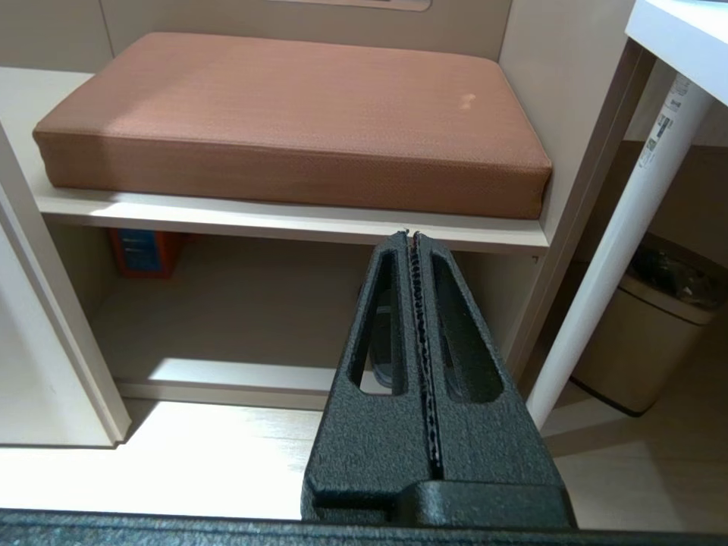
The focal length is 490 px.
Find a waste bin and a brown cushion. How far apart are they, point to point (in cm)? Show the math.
Waste bin: at (672, 293), depth ~ 78.2 cm
Brown cushion: at (213, 116), depth ~ 66.5 cm
Gap across the image ~ 74.1 cm
Depth gap = 78.2 - 66.5 = 11.7 cm
Straight-line distance = sqrt(gap across the image**2 + depth gap**2) = sqrt(74.1**2 + 11.7**2) = 75.0 cm
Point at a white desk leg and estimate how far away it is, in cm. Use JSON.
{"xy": [688, 99], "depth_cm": 43.8}
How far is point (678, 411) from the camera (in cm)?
96.1
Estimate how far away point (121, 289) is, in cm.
102.5
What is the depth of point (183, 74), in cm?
76.7
